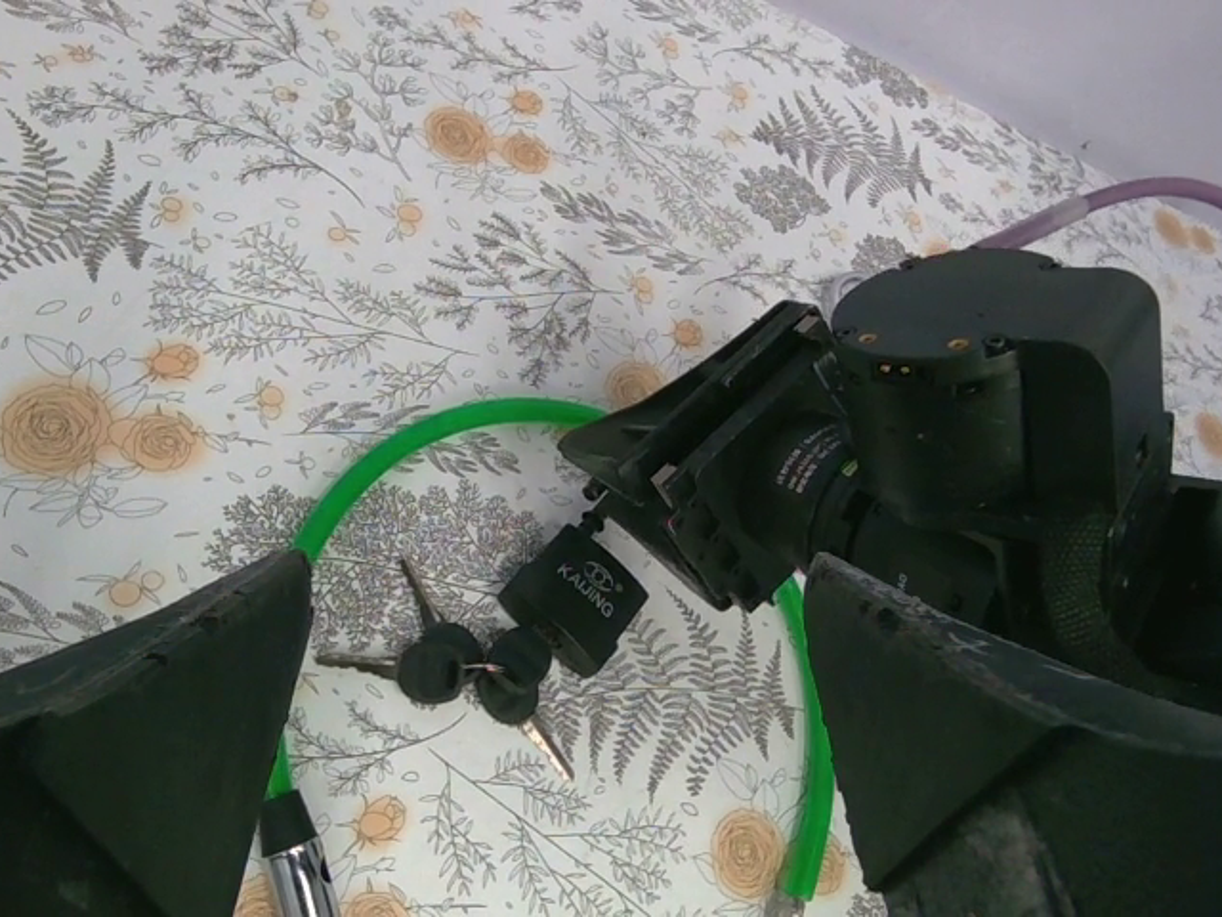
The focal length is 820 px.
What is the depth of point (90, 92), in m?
0.401
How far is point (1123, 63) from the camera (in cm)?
63.0
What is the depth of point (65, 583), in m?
0.326
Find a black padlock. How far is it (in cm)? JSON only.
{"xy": [585, 593], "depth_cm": 37.4}
